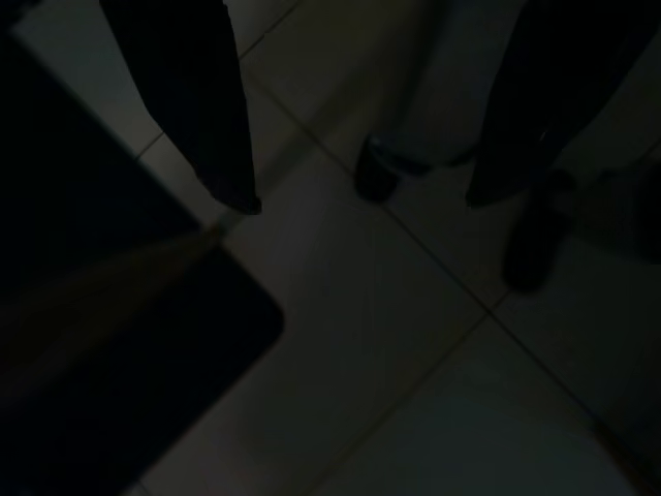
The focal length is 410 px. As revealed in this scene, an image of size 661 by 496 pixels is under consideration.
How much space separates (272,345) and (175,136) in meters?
0.604

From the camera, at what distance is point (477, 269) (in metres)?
0.653

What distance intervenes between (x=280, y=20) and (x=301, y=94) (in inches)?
5.30

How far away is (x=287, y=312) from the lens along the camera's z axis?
659mm

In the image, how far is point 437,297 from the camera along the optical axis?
65.2cm

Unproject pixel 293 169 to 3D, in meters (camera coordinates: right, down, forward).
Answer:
(-0.060, -0.137, 0.662)

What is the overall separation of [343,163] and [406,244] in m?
0.165

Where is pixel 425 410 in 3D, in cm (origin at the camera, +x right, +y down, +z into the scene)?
(15.0, 24.8, 64.8)

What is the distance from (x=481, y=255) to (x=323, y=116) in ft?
1.118

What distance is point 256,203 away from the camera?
109 millimetres

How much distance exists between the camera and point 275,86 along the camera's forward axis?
0.671 m

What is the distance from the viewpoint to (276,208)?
26.01 inches

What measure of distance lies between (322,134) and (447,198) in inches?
8.94

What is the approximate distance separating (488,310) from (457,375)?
11.5cm

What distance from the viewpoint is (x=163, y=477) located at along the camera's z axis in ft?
2.195

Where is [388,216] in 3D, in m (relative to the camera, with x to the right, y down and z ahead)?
(0.093, -0.062, 0.658)

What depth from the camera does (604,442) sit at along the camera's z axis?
2.046 feet

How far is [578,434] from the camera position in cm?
63.9
